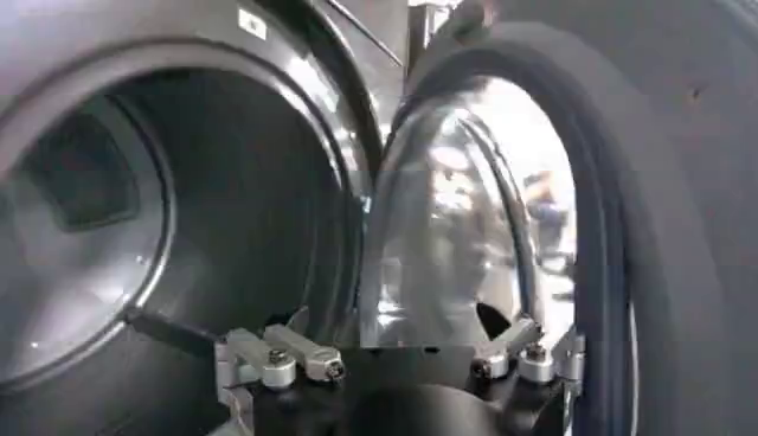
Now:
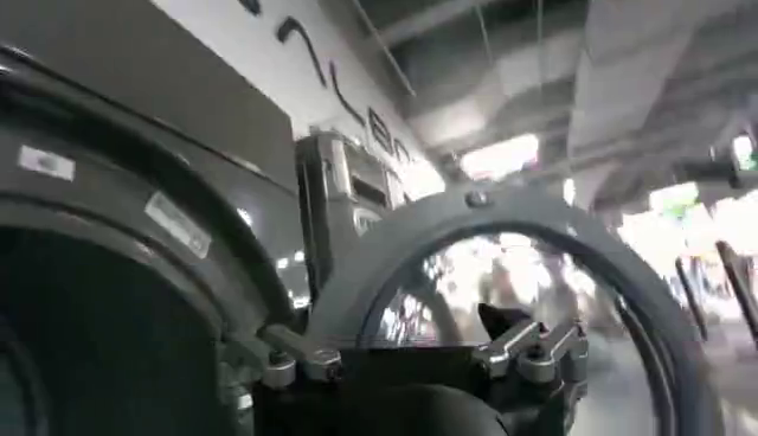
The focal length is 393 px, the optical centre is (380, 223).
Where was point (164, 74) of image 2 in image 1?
out of view
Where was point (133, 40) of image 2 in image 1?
out of view
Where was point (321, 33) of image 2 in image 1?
out of view
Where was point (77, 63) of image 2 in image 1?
out of view
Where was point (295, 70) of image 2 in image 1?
out of view
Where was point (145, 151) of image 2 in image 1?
[308, 17]
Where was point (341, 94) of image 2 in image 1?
out of view
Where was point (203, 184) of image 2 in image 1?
[342, 50]
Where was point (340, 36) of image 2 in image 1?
out of view
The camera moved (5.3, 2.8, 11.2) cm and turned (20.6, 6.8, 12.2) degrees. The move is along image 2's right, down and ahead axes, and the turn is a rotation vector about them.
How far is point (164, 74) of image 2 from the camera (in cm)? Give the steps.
Match in image 1: out of view, so can't triangulate
Depth by eye ≈ 40.9 cm
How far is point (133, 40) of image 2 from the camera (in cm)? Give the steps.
Match in image 1: out of view, so can't triangulate
Depth by eye ≈ 38.3 cm
